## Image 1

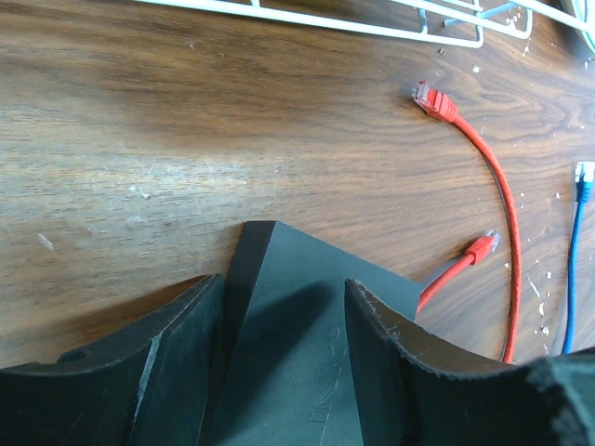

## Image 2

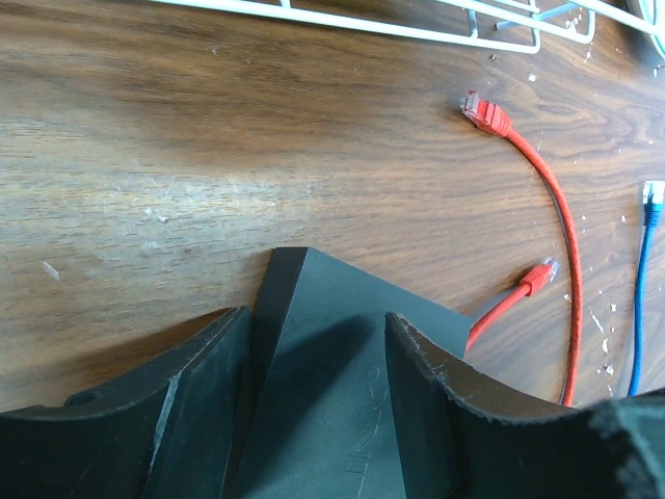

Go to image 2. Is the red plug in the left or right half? Right.
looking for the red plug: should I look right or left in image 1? Right.
